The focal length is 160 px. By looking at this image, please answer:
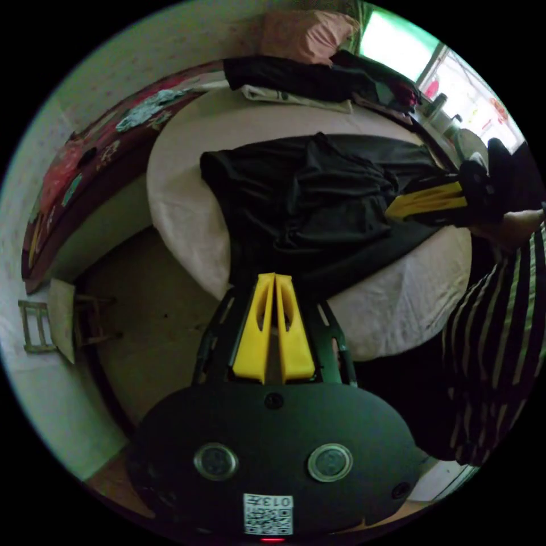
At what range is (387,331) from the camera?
227 millimetres

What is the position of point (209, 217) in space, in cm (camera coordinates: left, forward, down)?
(10.6, 23.4, -9.7)

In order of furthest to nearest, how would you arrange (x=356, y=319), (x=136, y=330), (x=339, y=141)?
1. (x=136, y=330)
2. (x=339, y=141)
3. (x=356, y=319)

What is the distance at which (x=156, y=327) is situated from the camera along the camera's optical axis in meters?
0.979

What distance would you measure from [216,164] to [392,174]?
1.268 feet

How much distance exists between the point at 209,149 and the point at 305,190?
23.0 cm

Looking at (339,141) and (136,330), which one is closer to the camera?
(339,141)

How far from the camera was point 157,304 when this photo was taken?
3.295 feet

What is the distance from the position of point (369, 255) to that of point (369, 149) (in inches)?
12.19

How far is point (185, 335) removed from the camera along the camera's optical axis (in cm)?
99.9

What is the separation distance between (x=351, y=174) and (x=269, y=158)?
0.530ft

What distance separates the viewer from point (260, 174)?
24.8cm

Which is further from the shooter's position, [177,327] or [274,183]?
[177,327]

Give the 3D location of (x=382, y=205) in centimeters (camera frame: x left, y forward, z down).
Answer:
(-20.5, 24.6, -13.8)

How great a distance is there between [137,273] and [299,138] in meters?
1.405

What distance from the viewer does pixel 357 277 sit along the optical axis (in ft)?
0.760

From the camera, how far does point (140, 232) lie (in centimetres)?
102.9

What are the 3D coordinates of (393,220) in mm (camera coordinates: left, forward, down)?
(-236, 255, -113)

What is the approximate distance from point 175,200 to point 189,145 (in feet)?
0.552

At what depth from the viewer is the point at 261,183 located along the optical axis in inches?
9.58

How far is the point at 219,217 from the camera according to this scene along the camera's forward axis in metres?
0.236

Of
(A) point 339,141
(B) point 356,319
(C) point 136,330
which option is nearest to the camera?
(B) point 356,319
